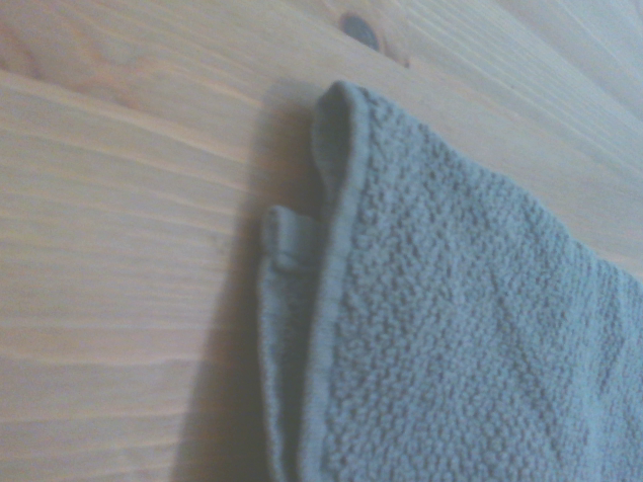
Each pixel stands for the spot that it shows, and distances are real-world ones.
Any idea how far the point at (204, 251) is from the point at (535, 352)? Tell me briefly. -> Looks like 4.9 inches.
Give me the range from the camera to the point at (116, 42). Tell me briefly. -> Depth: 5.4 inches.
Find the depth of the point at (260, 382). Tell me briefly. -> Looks like 5.9 inches.
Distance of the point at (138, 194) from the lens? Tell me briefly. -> 5.3 inches or so.
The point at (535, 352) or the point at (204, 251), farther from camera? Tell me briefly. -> The point at (535, 352) is further.
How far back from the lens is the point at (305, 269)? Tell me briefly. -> Roughly 6.1 inches.
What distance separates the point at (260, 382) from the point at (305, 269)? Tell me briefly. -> 1.2 inches or so.
